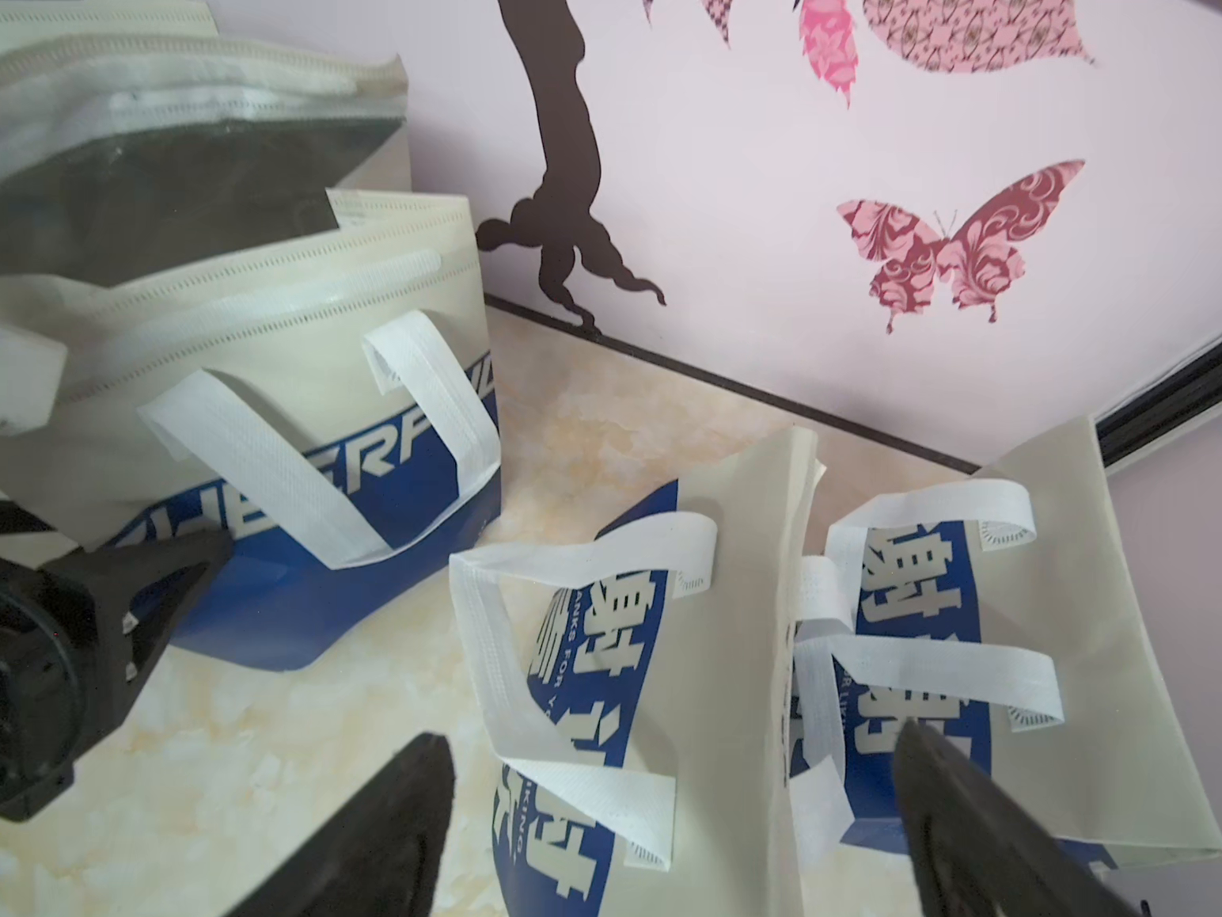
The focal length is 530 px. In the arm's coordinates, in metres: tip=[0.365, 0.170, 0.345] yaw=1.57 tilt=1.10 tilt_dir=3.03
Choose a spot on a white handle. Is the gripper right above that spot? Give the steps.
White handle: pixel (209, 427)
Spot straight below the gripper: (602, 809)
Error right in the image ≈ -0.160 m
Error up in the image ≈ 0.108 m
Image right, in the arm's axes = (cos(yaw), sin(yaw)) = (cos(1.57), sin(1.57)) = (0.001, 1.000)
Image up, in the arm's axes = (-sin(yaw), cos(yaw)) = (-1.000, 0.001)
Move = error right × image right + error up × image up = -0.160 × (0.001, 1.000) + 0.108 × (-1.000, 0.001) = (-0.108, -0.160) m
Target = tip + move = (0.365, 0.170) + (-0.108, -0.160) = (0.257, 0.010) m
Distance to move = √((-0.108)² + (-0.160)²) = 0.193 m
Lined up (within 0.02 m)? 0.193 ≥ 0.02, so no
